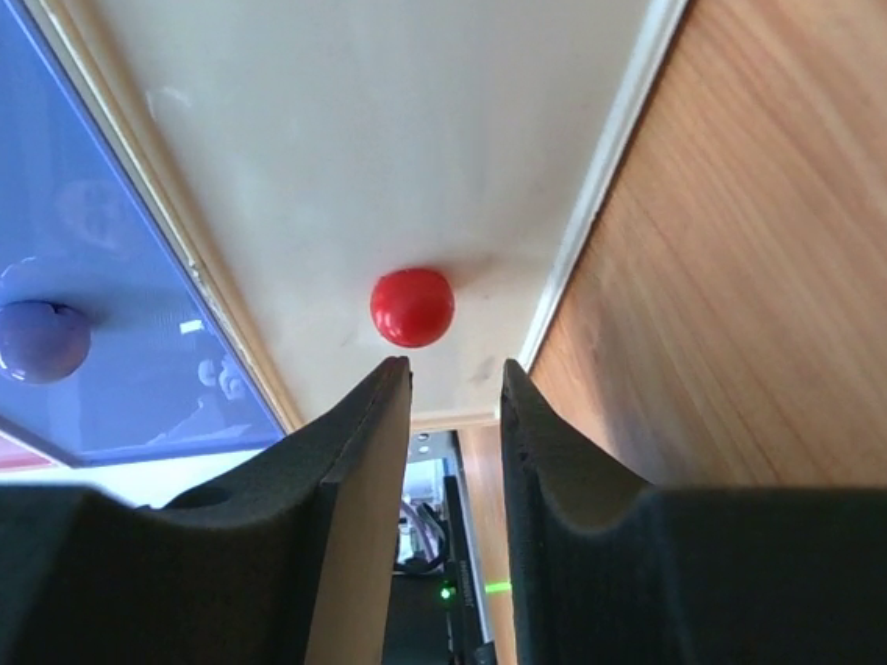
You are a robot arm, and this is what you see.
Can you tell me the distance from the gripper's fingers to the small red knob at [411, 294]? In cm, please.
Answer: approximately 2.2 cm
